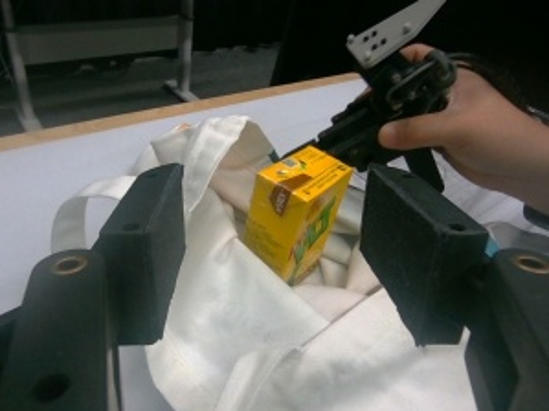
Operator: Identify the one closer to the camera: the surface at (x=193, y=375) or the surface at (x=245, y=208).
Robot: the surface at (x=193, y=375)
Operator: Checking: how far is the surface at (x=138, y=28) from my camera right now in mm?
Robot: 1654 mm
Operator: How much extra distance from the camera does the surface at (x=342, y=133) have compared with the surface at (x=188, y=288) in mm?
Robot: 84 mm
